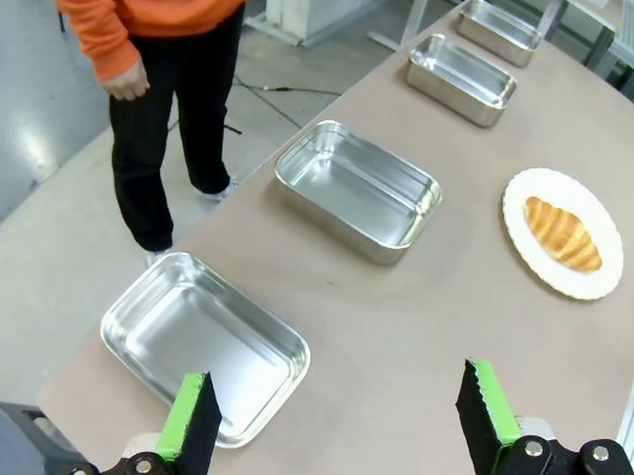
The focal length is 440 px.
The camera is separated from the spot at (83, 272) by 55.3 inches.
Comparing the spot at (527, 337) with the spot at (428, 100), the object at greater depth is the spot at (428, 100).
Along the camera's viewing axis, the spot at (605, 395) is 18.0 inches out.
From the lens, the spot at (503, 291) is about 20.4 inches away.
The estimated depth of the spot at (71, 156) from the camera is 64.3 inches.
In this image, the depth of the spot at (113, 308) is roughly 15.3 inches.
In the real scene, the spot at (71, 156) and the spot at (605, 395) are separated by 75.8 inches, point to point.
